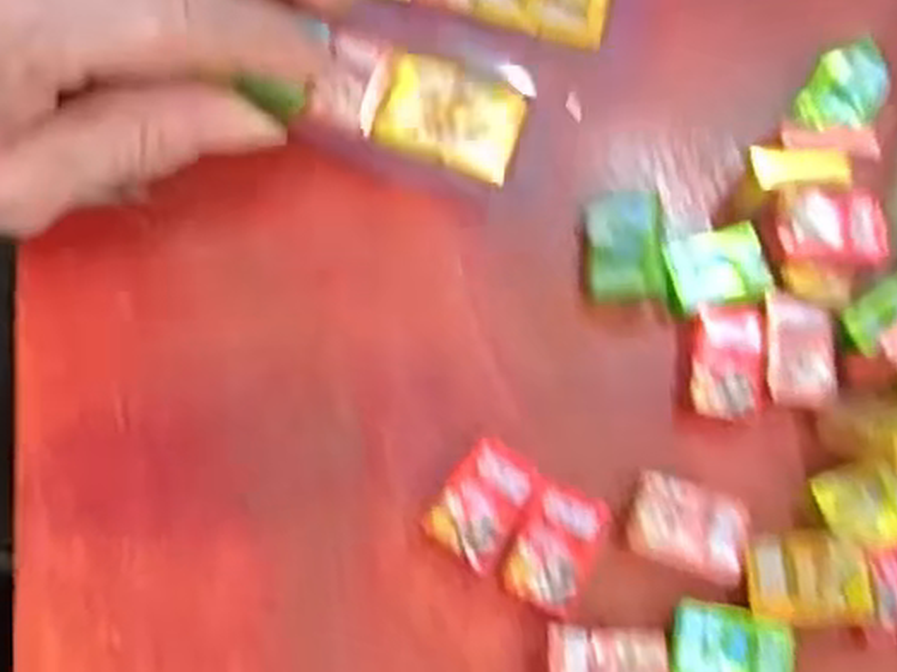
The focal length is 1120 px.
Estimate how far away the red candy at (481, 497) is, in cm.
24.8
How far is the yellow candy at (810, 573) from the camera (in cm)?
23.8
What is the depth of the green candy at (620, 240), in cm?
26.8
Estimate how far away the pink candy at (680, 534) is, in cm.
24.5
